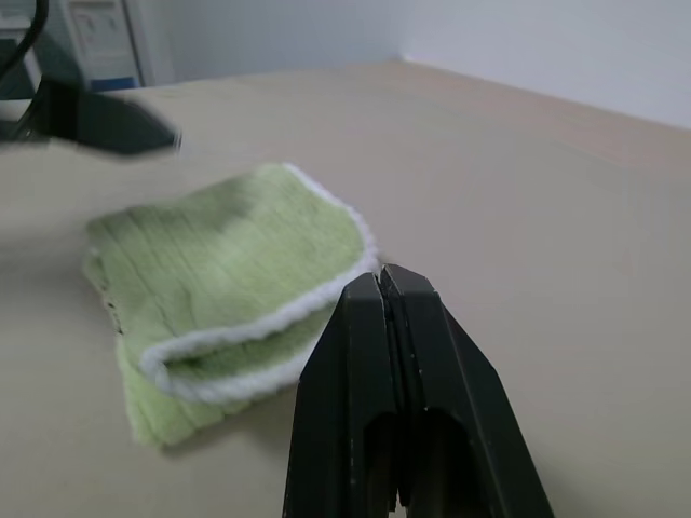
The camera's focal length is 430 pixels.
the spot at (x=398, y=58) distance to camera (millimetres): 869
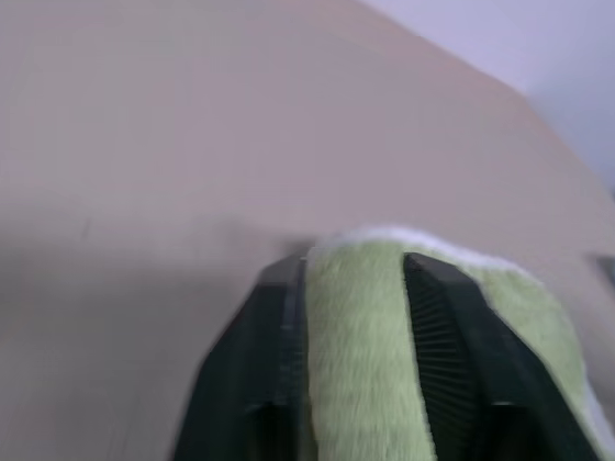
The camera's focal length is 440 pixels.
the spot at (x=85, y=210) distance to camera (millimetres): 166
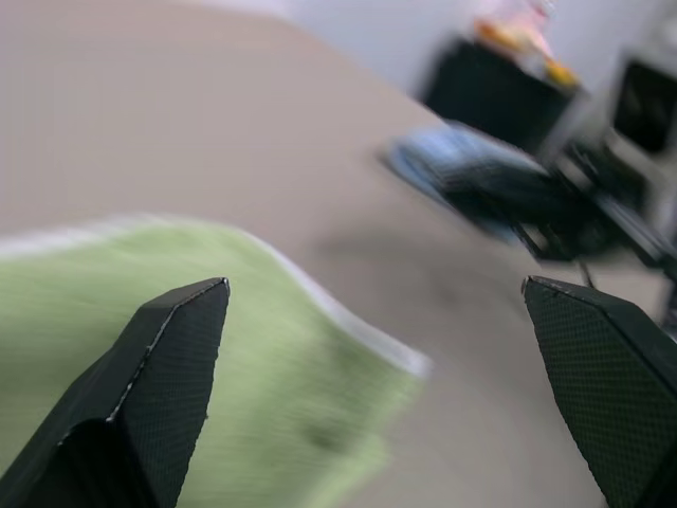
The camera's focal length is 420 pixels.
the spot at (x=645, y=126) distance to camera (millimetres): 188
